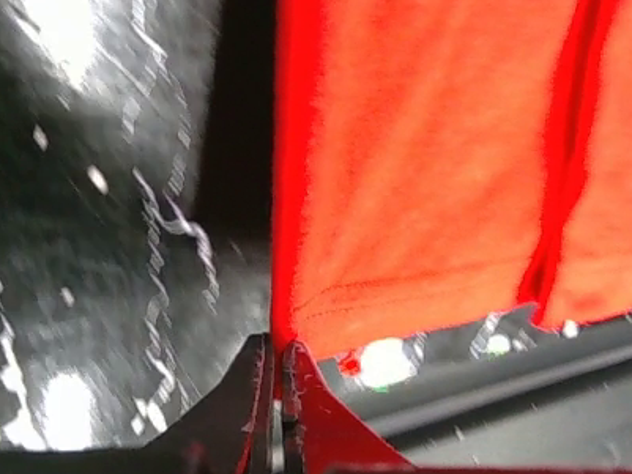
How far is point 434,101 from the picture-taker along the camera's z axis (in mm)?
162

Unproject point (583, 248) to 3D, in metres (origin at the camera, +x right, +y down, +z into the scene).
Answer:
(0.093, 0.004, 0.217)

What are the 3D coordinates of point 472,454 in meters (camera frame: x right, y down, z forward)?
(0.072, 0.101, 0.282)

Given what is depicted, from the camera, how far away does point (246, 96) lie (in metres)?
0.146

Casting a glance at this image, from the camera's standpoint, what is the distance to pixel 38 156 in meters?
0.126

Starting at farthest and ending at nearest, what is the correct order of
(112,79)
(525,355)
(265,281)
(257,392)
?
(525,355) → (265,281) → (112,79) → (257,392)

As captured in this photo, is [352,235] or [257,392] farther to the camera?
[352,235]

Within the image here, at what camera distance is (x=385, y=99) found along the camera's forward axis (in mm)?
154

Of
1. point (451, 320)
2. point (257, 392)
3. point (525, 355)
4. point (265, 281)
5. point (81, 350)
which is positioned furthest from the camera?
point (525, 355)

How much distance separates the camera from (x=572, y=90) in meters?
0.189

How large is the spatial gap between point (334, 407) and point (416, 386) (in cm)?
14.9

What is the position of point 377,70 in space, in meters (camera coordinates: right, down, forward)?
(0.015, -0.040, 0.150)

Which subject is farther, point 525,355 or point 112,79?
point 525,355

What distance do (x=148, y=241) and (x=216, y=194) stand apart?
0.020 m

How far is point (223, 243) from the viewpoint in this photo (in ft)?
0.525

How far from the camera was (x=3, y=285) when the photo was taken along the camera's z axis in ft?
0.438

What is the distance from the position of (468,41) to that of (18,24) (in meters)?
0.107

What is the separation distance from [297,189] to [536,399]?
0.677ft

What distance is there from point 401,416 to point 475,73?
0.456 feet

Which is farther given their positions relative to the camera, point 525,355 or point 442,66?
point 525,355

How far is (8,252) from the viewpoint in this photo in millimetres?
131

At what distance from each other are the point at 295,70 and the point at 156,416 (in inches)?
4.10

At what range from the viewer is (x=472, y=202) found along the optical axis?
0.596 feet
